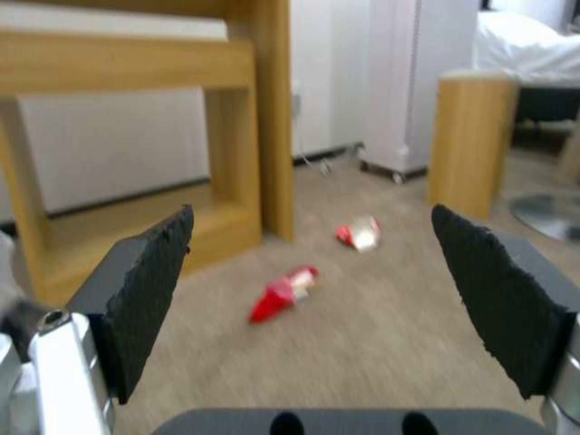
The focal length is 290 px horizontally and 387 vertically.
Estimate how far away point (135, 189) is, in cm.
140.0
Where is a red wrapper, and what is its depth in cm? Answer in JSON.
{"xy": [280, 292], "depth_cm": 74.1}
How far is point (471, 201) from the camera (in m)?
1.182
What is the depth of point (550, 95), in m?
1.896
